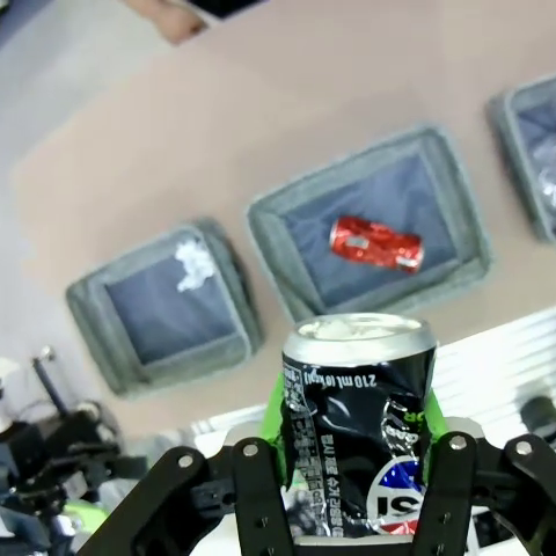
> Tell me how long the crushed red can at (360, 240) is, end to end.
0.125 m.
